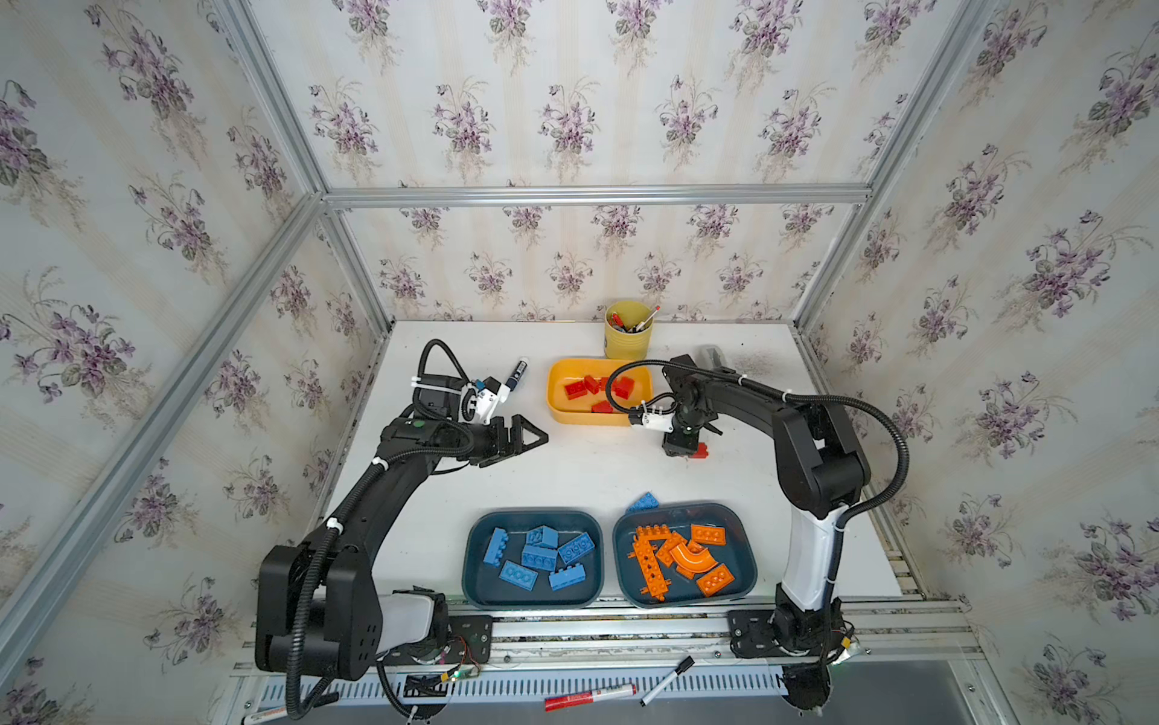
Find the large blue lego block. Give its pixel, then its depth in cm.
(578, 546), 83.0 cm
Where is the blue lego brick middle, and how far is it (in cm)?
(573, 575), 78.4 cm
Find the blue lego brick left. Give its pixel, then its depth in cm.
(524, 577), 80.3 cm
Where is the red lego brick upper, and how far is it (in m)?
(574, 391), 1.063 m
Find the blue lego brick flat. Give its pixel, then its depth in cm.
(499, 539), 82.2 cm
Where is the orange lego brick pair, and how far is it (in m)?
(715, 536), 0.852 m
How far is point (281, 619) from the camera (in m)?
0.41
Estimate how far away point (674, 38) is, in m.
0.80
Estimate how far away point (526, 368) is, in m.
1.12
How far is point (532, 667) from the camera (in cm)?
71.8
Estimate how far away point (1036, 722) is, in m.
0.66
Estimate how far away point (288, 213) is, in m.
0.88
